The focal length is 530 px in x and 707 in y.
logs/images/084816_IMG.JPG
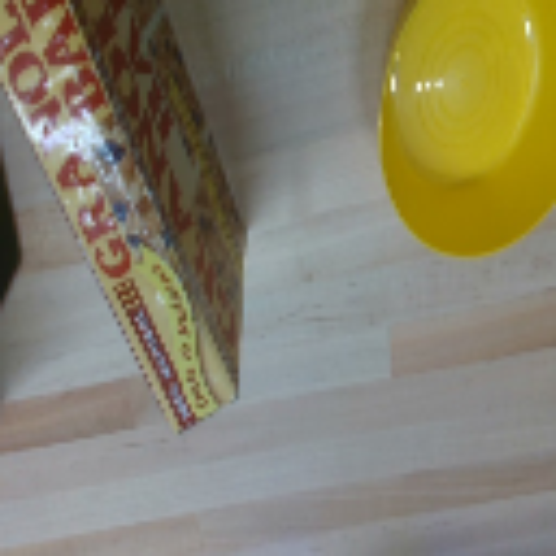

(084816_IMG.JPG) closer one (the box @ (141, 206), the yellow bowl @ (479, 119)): the box
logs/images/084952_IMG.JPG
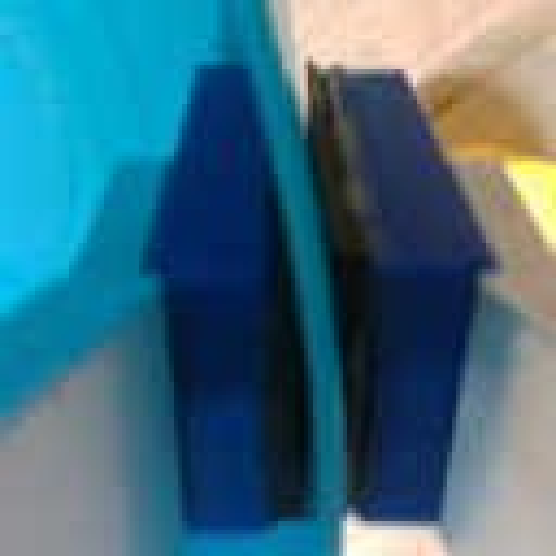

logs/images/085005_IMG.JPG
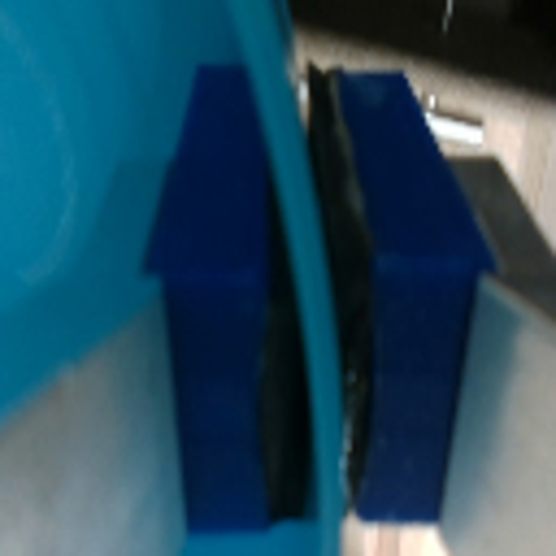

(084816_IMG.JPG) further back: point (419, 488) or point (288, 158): point (419, 488)
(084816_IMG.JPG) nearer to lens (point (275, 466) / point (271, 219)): point (271, 219)
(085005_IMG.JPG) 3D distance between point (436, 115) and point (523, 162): 10.8 centimeters
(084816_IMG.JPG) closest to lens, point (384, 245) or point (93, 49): point (93, 49)
